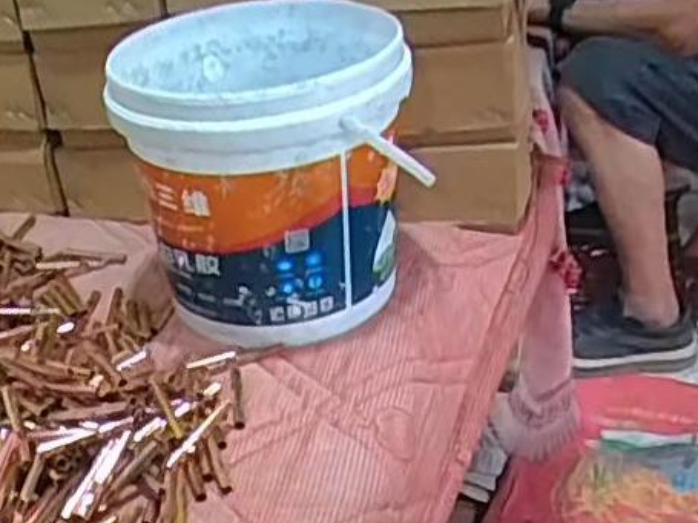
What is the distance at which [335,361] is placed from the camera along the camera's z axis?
0.645m

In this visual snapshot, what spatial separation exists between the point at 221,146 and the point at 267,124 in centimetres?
3.2

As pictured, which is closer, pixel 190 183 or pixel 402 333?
pixel 190 183

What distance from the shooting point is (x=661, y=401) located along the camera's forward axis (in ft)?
4.527

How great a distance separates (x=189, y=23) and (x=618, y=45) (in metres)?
0.785

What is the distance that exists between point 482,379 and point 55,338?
1.084 feet

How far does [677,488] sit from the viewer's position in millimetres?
1214

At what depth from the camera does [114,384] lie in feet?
1.932

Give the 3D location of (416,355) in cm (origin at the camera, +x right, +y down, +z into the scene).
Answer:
(4.7, 6.6, 66.2)

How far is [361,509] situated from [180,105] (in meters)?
0.264

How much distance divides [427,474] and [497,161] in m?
0.294

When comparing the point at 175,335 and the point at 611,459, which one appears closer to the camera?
the point at 175,335

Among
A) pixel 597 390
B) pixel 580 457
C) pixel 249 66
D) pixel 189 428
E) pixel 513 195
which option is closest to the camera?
pixel 189 428

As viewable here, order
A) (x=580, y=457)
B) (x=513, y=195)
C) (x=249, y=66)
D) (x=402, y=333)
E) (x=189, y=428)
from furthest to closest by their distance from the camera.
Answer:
(x=580, y=457) → (x=513, y=195) → (x=249, y=66) → (x=402, y=333) → (x=189, y=428)

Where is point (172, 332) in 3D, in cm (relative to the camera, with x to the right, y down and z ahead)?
(-13.4, 5.4, 69.5)

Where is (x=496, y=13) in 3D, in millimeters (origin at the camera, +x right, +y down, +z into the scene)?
(114, -195, 750)

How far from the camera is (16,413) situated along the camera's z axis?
0.548m

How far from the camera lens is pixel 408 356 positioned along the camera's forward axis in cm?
65.1

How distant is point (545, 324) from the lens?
1.114m

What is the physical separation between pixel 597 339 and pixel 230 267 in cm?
92.7

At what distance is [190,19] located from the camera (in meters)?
0.698

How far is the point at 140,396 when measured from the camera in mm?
596

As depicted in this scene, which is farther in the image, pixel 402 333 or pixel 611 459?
pixel 611 459
